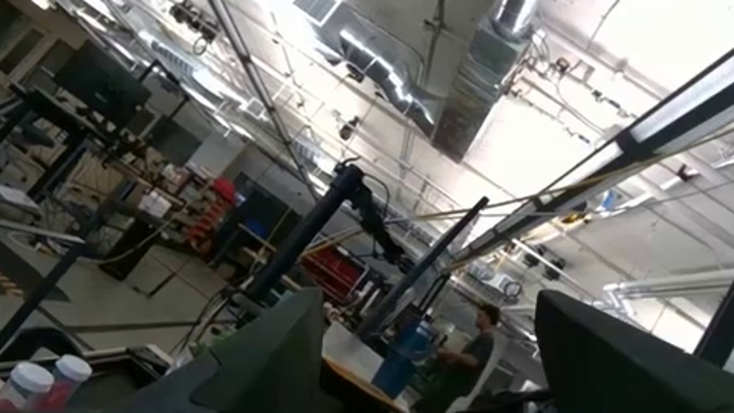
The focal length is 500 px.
### Roughly how far is the spot at pixel [431, 16] from the spot at pixel [69, 121] in the actual scene?
It comes to 2.38 m.

### Say the depth of the spot at pixel [84, 132].
I'd estimate 3.32 m.

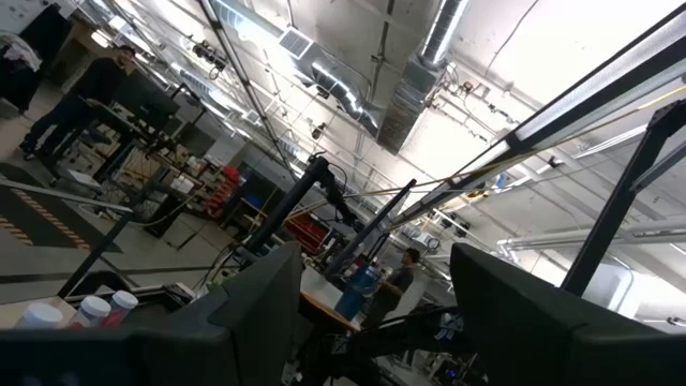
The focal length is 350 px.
### Roughly how far is the spot at pixel [516, 151] from the spot at pixel [622, 296] in the actual scene?
It comes to 1.86 m.

### Say the depth of the spot at pixel [30, 154].
I'd estimate 3.03 m.

